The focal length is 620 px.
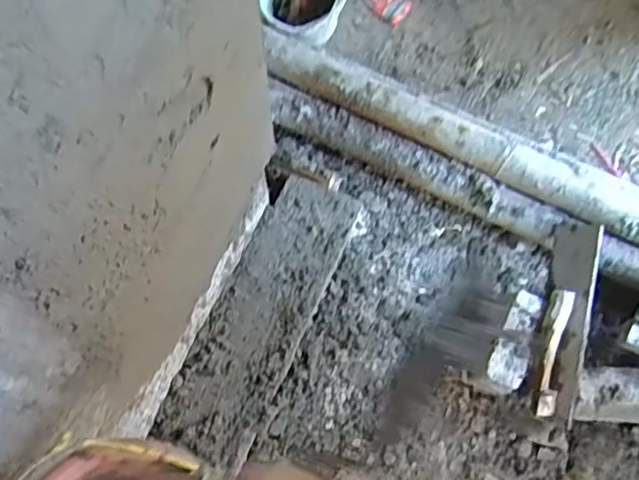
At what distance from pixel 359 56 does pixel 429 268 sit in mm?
592

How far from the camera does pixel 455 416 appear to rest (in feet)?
4.288

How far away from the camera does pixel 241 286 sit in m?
1.309

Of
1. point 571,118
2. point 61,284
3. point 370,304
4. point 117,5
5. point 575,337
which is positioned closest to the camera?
point 117,5

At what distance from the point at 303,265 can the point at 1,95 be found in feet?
3.130

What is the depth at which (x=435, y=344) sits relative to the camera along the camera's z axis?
1356 mm

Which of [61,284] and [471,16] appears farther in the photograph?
[471,16]

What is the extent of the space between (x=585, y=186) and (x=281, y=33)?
0.728m

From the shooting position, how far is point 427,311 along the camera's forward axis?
54.11 inches

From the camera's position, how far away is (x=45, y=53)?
0.431 m

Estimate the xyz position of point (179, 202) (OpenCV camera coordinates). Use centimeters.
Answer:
(-17.9, -4.8, 78.7)

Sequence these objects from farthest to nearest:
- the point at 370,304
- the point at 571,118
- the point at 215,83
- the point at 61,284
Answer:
the point at 571,118, the point at 370,304, the point at 215,83, the point at 61,284

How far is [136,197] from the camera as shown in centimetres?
67.2

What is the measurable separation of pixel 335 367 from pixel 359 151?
483 mm

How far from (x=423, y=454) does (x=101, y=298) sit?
84.4cm

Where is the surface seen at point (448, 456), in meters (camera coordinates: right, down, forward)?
(0.266, 0.450, 1.283)

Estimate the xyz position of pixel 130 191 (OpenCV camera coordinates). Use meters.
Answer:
(-0.200, -0.051, 0.647)

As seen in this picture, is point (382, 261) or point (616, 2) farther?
point (616, 2)

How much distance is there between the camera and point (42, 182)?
488mm

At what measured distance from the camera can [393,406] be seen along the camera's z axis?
1.307m

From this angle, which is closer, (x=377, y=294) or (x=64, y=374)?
(x=64, y=374)

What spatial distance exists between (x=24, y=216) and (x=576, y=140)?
1.391 metres

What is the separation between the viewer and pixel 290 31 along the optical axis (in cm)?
144.5
